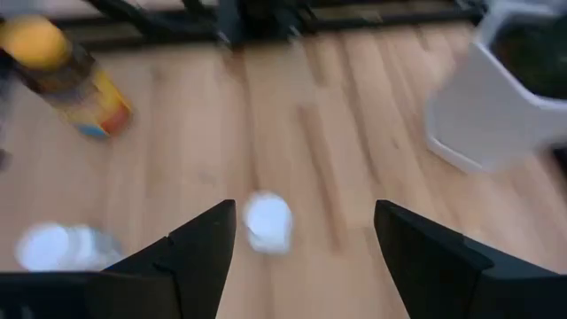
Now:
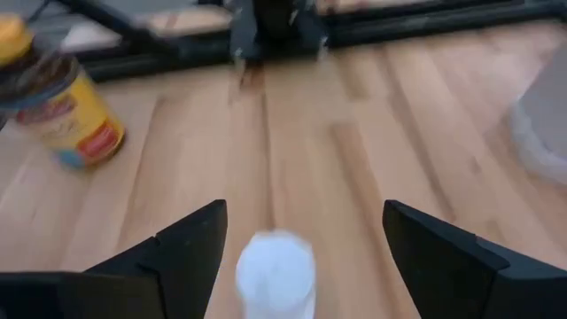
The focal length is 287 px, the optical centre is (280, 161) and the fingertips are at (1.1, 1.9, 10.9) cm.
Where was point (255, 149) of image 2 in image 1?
[240, 124]
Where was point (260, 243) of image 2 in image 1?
[261, 204]
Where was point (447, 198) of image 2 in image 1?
[375, 168]
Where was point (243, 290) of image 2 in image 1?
[252, 232]
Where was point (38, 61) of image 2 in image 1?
[77, 65]
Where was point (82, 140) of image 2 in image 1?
[105, 121]
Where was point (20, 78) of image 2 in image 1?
[62, 77]
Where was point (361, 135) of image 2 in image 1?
[321, 115]
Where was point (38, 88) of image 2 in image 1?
[74, 83]
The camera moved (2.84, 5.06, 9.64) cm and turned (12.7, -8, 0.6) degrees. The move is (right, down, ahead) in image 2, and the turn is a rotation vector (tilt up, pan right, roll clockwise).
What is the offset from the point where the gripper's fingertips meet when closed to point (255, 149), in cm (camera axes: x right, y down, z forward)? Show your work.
In image 1: (240, 124)
Lens distortion: small
Without the rotation = (240, 124) rotated by (-12.7, 8, -0.6) degrees = (281, 188)
Disparity in y = 188 - 149 = 39 px
Pixels from centre = 188 - 161 = 27 px
Depth = (focal length · move down - pixels from centre · move ahead) / disparity = (287 · 5.06 - 27 · 9.64) / 39 = (1452.22 - 260.28) / 39 = 1191.94 / 39 = 30.6 cm
Right of the camera = (x - centre x) · depth / focal length = (255 - 280) · 30.6 / 287 = -2.7 cm
Down from the camera = (y - centre y) · depth / focal length = (149 - 161) · 30.6 / 287 = -1.3 cm
From the fingertips = (right, down, depth) - fingertips = (-2.7, -1.3, 30.6) - (1.1, 1.9, 10.9) = (-3.8, -3.2, 19.7) cm
Between the fingers? no
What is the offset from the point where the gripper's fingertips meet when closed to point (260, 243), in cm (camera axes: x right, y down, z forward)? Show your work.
In image 1: (261, 204)
Lens distortion: small
Without the rotation = (261, 204) rotated by (-12.7, 8, -0.6) degrees = (302, 273)
Disparity in x = 302 - 260 = 42 px
Pixels from centre = 302 - 280 = 22 px
Depth = (focal length · move right - pixels from centre · move ahead) / disparity = (287 · 2.84 - 22 · 9.64) / 42 = (815.08 - 212.08) / 42 = 603 / 42 = 14.4 cm
Right of the camera = (x - centre x) · depth / focal length = (260 - 280) · 14.4 / 287 = -1.0 cm
Down from the camera = (y - centre y) · depth / focal length = (243 - 161) · 14.4 / 287 = 4.1 cm
From the fingertips = (right, down, depth) - fingertips = (-1.0, 4.1, 14.4) - (1.1, 1.9, 10.9) = (-2.1, 2.2, 3.5) cm
Between the fingers? no
